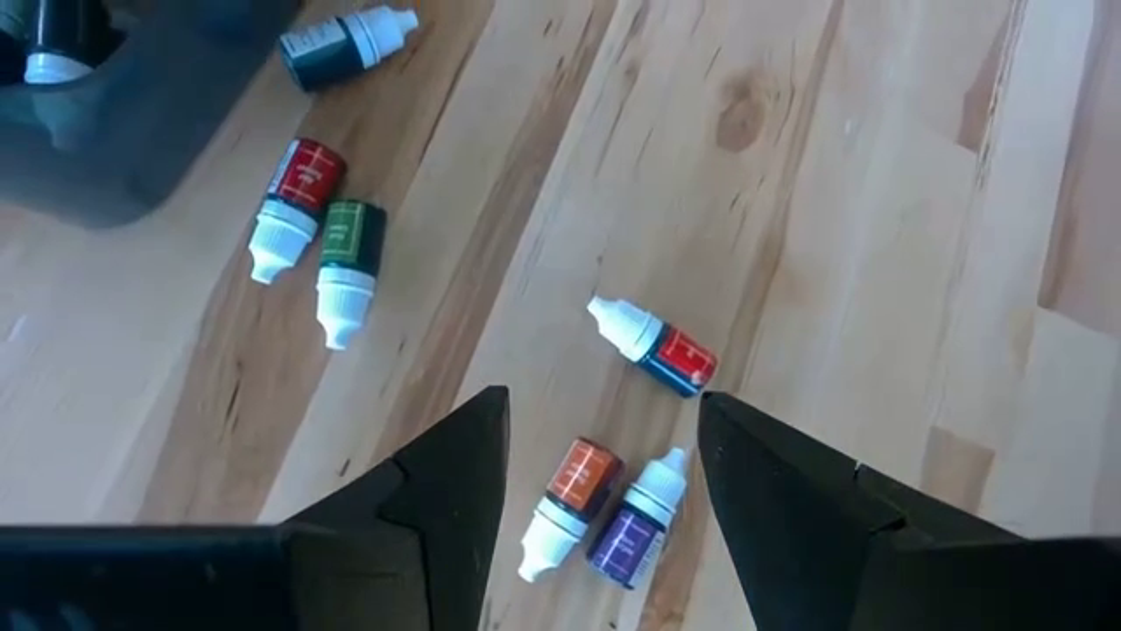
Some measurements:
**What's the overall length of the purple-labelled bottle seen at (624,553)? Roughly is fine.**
0.05 m

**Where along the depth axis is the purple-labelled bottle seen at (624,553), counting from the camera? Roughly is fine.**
0.18 m

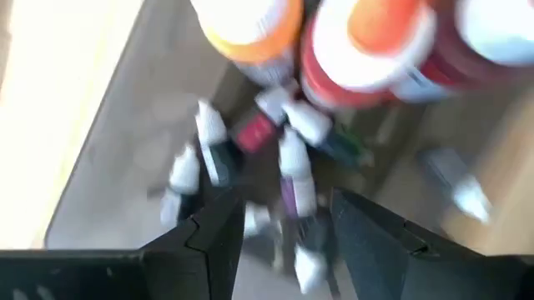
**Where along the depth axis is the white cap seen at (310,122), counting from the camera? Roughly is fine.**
0.14 m

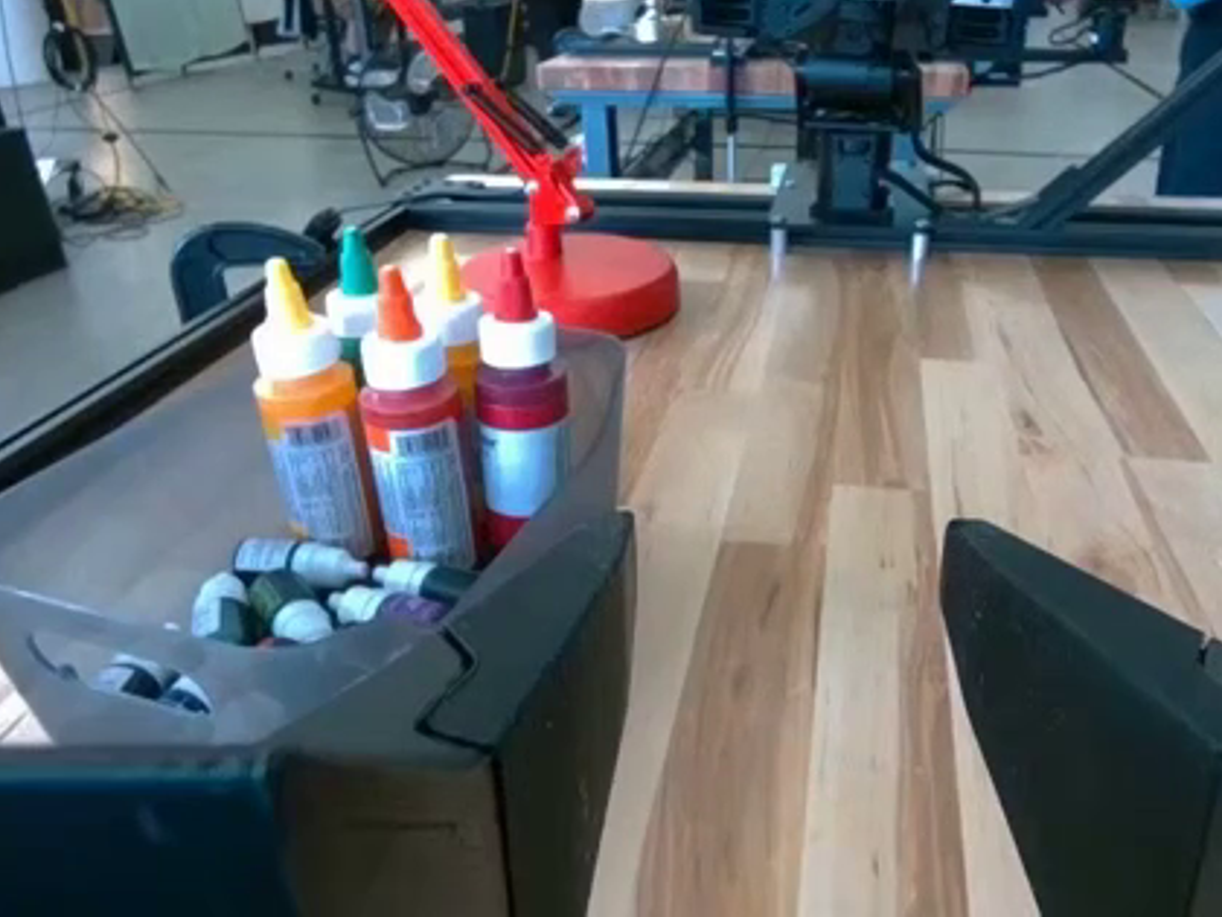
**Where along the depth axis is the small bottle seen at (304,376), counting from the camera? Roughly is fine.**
0.34 m

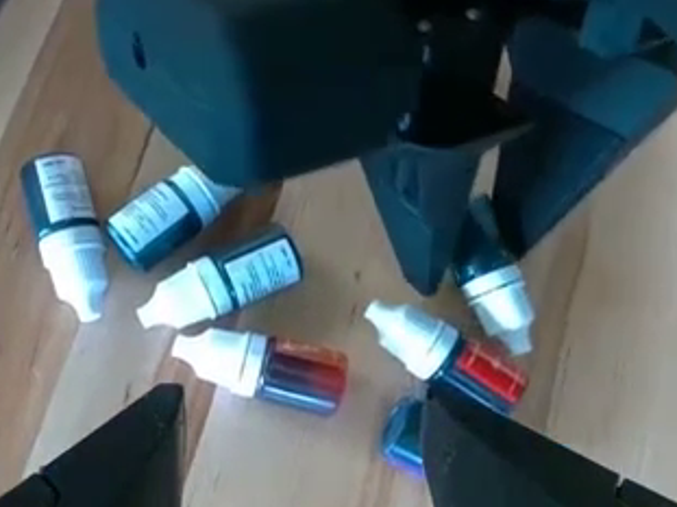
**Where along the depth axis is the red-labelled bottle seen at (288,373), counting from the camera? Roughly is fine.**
0.19 m

